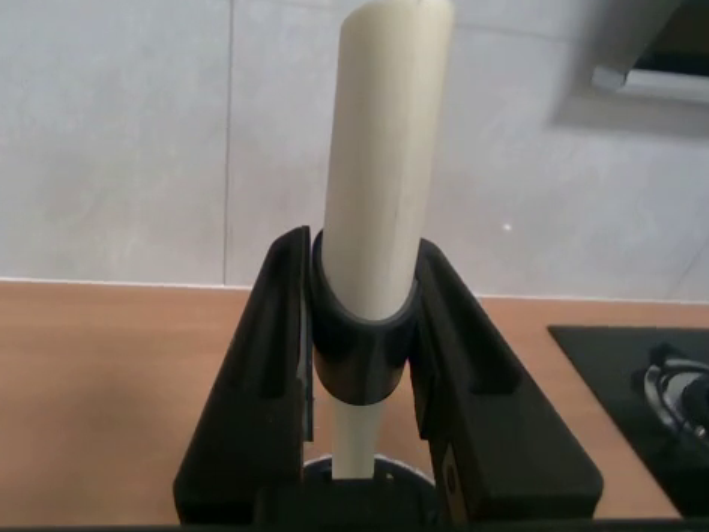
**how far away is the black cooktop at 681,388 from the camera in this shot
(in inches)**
28.8 inches

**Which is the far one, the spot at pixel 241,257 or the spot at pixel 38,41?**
the spot at pixel 241,257

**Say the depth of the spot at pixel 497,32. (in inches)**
23.4 inches

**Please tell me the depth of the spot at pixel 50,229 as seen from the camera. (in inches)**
25.2 inches

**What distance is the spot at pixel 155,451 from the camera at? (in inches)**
18.8 inches

